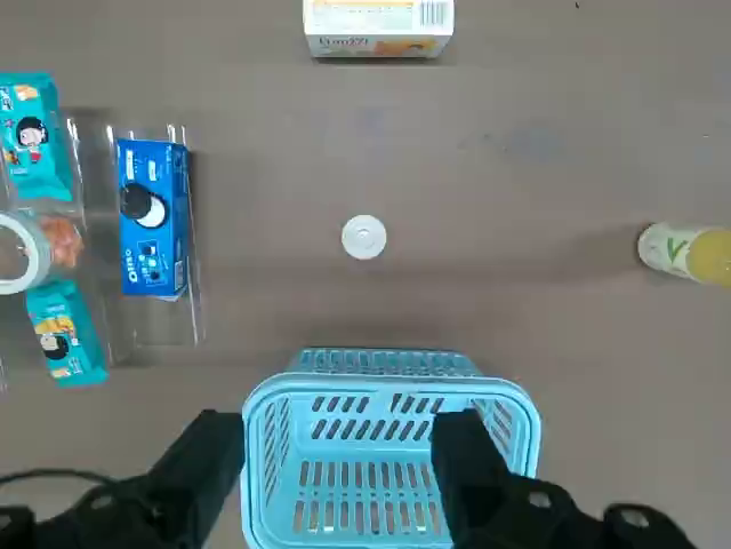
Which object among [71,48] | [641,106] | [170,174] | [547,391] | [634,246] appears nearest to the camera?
[170,174]

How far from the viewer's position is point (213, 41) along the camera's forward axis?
53.6 cm

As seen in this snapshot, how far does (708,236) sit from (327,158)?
0.459 metres

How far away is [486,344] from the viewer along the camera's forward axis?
2.087ft

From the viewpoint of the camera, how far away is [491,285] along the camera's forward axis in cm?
61.8

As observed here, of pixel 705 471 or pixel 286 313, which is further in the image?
pixel 705 471

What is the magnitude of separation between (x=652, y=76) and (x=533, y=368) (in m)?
0.421

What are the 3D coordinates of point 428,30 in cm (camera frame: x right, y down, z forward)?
(6.3, -26.0, 45.9)

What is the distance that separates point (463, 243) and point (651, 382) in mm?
366

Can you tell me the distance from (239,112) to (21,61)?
264 millimetres

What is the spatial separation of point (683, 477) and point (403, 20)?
786 millimetres

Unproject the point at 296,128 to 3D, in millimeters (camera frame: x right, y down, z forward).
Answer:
(-93, -192, 563)

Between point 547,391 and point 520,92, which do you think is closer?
point 520,92

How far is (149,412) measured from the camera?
0.636 m

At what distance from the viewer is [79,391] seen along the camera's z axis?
62.5 cm

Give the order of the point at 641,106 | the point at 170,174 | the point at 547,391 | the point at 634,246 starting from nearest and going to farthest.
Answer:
the point at 170,174 < the point at 641,106 < the point at 634,246 < the point at 547,391

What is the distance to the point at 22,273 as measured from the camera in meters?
0.421

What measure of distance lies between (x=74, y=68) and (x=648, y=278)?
2.642 ft

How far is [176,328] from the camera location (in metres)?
0.612

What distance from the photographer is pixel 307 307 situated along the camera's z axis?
0.613 meters

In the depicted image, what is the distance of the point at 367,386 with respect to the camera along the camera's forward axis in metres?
0.459

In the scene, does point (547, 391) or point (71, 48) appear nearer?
point (71, 48)

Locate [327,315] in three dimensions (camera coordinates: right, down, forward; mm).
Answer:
(-58, 50, 617)
